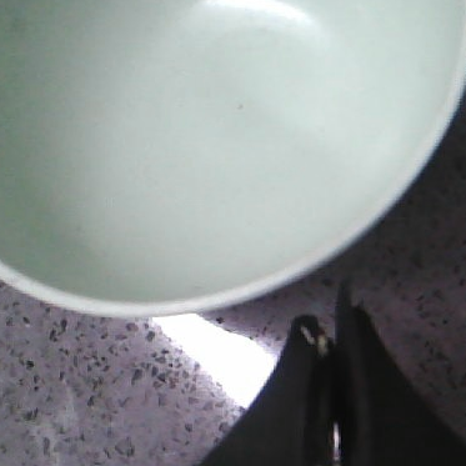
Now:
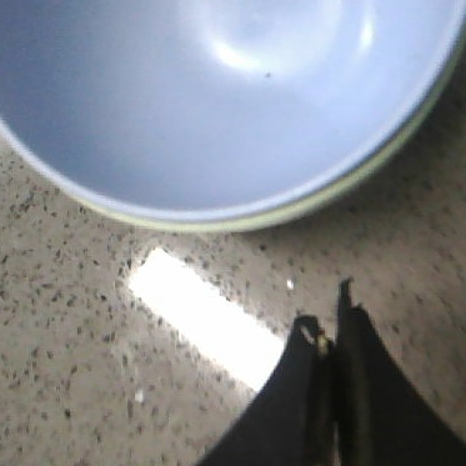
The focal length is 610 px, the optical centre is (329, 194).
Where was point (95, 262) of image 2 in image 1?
[25, 320]
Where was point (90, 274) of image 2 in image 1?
[18, 333]
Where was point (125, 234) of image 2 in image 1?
hidden
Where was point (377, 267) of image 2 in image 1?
hidden
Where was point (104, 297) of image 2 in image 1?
[30, 364]
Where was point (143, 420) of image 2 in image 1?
out of view
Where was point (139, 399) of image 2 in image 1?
out of view
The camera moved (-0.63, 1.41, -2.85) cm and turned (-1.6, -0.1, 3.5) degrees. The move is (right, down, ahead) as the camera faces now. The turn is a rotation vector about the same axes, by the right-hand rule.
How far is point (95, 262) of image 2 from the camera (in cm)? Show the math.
Same point in image 1: (25, 320)
Lens distortion: small
With the camera's turn undone = (25, 320) rotated by (1.6, 0.1, -3.5) degrees = (36, 320)
Disparity in x = 36 - 95 = -59 px
Pixels from centre = 36 - 329 = -293 px
Depth = (focal length · move right - pixels from centre · move ahead) / disparity = (610 · (-0.63) - (-293) · (-2.85)) / (-59) = (-384.3 - 835.05) / (-59) = -1219.35 / (-59) = 20.7 cm
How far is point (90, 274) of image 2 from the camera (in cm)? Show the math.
Same point in image 1: (18, 333)
Lens distortion: small
With the camera's turn undone = (18, 333) rotated by (1.6, 0.1, -3.5) degrees = (30, 334)
Disparity in x = 30 - 90 = -60 px
Pixels from centre = 30 - 329 = -299 px
Depth = (focal length · move right - pixels from centre · move ahead) / disparity = (610 · (-0.63) - (-299) · (-2.85)) / (-60) = (-384.3 - 852.15) / (-60) = -1236.45 / (-60) = 20.6 cm
